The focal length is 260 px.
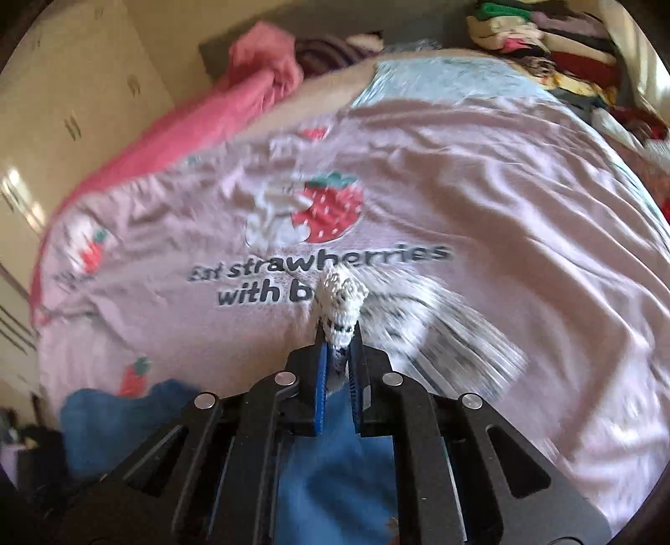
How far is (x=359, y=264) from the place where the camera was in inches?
8.48

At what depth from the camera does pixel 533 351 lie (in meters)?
0.124

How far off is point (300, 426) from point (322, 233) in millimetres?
198

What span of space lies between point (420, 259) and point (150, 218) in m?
0.481

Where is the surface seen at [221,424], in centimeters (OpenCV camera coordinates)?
(-3.6, 5.0, 6.5)

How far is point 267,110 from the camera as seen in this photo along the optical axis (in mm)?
746

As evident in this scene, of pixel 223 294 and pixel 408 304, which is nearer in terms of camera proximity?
pixel 408 304

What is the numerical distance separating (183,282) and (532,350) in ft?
1.113

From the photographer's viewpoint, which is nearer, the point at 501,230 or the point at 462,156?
the point at 501,230

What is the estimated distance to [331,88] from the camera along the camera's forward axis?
722 mm

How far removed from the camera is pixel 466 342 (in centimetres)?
15.1

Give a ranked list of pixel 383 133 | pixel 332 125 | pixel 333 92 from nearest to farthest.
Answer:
pixel 383 133 → pixel 332 125 → pixel 333 92

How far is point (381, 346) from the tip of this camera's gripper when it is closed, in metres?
0.054

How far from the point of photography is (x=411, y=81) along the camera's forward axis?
1.901 ft

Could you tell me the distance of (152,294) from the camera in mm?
274

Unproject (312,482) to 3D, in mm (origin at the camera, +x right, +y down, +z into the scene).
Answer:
(-13, 124, 111)

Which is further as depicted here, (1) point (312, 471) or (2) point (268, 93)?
(2) point (268, 93)

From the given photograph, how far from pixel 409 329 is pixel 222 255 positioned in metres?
0.211

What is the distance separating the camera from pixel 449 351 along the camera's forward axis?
15.2 centimetres

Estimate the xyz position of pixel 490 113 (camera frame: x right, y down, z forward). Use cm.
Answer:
(25.6, -25.2, 30.9)

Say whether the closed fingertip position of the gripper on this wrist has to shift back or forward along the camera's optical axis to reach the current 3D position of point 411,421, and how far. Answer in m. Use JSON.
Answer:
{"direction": "back", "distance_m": 0.070}

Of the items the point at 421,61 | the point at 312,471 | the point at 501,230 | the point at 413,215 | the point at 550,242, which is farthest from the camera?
the point at 421,61

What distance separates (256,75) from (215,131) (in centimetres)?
35.9

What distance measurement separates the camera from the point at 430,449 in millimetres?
49

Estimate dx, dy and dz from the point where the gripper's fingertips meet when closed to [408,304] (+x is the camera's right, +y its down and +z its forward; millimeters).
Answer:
(54, -9, 53)

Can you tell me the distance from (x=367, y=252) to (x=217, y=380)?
0.551ft

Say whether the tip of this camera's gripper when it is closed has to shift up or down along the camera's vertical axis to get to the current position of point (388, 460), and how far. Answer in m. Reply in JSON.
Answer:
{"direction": "down", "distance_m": 0.069}
